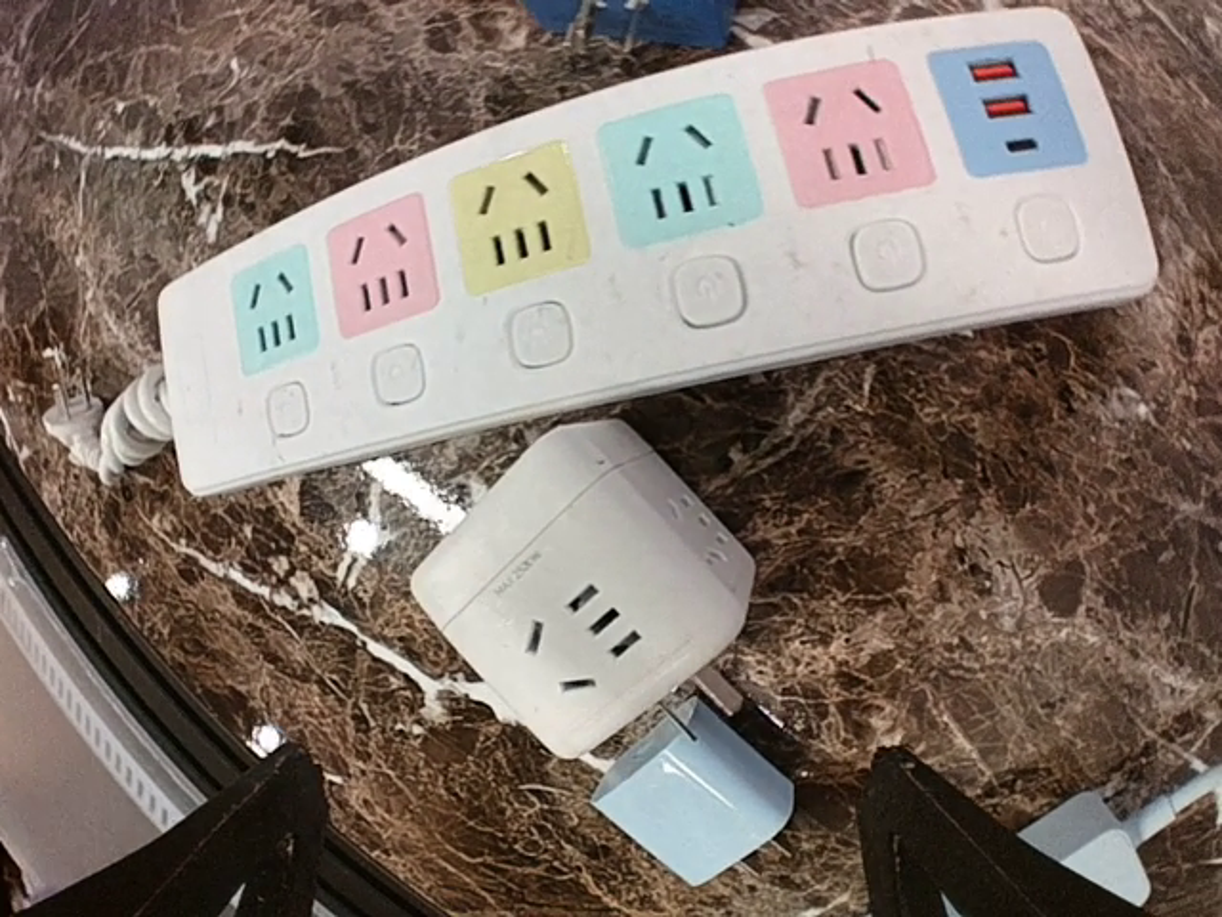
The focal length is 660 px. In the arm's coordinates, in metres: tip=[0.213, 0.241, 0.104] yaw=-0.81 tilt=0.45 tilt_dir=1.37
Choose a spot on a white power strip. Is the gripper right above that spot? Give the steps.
White power strip: at (650, 251)
Where the gripper would land: (644, 698)
Offset right in the image ≈ -0.003 m
Offset up in the image ≈ 0.095 m
Image right, in the arm's axes = (cos(yaw), sin(yaw)) = (cos(-0.81), sin(-0.81)) = (0.689, -0.724)
Image up, in the arm's axes = (-sin(yaw), cos(yaw)) = (0.724, 0.689)
Move = offset right · image right + offset up · image up = -0.003 · (0.689, -0.724) + 0.095 · (0.724, 0.689) = (0.067, 0.068) m
Target = tip + move = (0.213, 0.241) + (0.067, 0.068) = (0.280, 0.309) m
Length of the move = √(0.067² + 0.068²) = 0.095 m
Lined up (within 0.02 m)? 0.095 ≥ 0.02, so no
